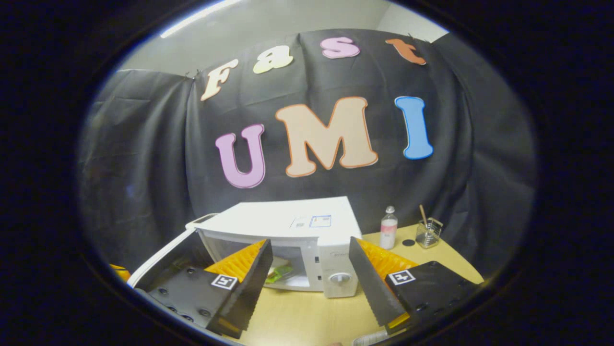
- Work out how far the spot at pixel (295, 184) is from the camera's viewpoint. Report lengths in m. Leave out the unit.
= 0.610
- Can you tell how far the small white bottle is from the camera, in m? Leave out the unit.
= 0.441
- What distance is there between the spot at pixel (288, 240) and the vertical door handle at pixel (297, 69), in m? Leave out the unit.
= No vertical door handle visible.
